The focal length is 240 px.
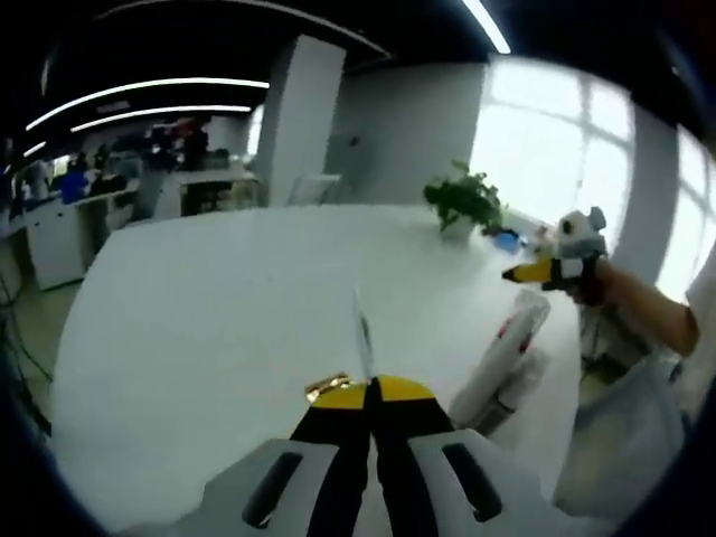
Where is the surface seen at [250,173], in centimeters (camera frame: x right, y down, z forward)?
(-126.8, -104.9, 230.3)

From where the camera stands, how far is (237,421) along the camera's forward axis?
0.19 m

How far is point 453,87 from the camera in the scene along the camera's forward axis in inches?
79.55

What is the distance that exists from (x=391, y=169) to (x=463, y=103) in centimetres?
127.4

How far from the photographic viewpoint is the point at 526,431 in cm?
20.5

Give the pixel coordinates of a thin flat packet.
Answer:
[361,336]

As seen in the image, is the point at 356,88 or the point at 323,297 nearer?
the point at 323,297

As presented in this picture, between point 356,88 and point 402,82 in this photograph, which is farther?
point 356,88

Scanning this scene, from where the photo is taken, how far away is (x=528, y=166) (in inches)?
69.28

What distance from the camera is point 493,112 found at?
5.985ft

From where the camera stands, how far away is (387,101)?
262.6 centimetres

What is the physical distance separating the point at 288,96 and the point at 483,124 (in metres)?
2.19

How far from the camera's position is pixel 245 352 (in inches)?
11.00

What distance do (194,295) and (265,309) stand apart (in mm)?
149

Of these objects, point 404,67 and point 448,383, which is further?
point 404,67

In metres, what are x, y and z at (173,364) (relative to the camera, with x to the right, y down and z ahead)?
(-0.250, 0.127, 0.220)

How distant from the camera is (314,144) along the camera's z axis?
2695mm

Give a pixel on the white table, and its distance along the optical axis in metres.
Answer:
(213, 302), 0.354 metres

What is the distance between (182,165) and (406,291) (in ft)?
14.06
